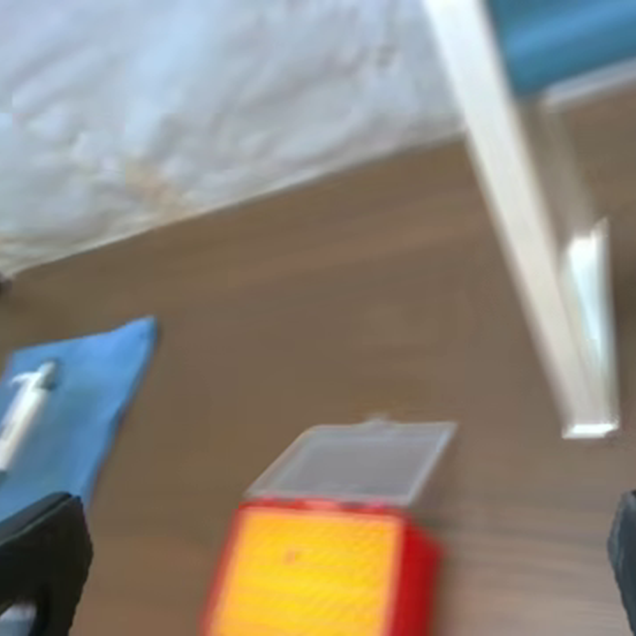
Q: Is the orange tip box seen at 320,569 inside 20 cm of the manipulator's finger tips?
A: Nope.
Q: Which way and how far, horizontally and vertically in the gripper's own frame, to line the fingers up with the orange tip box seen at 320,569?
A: Left by 1.9 cm and down by 20.6 cm.
